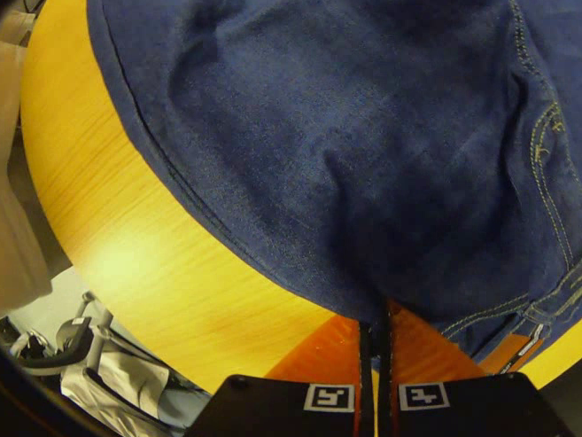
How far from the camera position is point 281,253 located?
118 millimetres

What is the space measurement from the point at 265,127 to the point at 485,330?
167mm

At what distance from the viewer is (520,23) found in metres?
0.067

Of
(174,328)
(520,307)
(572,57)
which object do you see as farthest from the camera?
(174,328)

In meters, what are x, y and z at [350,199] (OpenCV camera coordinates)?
(0.024, -0.008, 0.111)

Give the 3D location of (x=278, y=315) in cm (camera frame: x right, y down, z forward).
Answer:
(-0.9, 5.8, 14.4)

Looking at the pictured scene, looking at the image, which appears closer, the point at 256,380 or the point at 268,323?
the point at 256,380

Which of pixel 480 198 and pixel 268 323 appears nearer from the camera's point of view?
pixel 480 198

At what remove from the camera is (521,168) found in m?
0.093

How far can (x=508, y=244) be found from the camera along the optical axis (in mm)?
105

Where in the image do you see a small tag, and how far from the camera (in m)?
(528, 347), 0.129 m

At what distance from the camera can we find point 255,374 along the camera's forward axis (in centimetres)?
16.4

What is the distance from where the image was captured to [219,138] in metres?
0.110

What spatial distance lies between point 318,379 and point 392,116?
111 millimetres

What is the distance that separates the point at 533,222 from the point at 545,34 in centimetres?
11.3

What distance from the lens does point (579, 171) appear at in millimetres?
86

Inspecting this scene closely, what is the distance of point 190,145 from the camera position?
11.2 cm

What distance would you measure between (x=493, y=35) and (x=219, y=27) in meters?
0.124
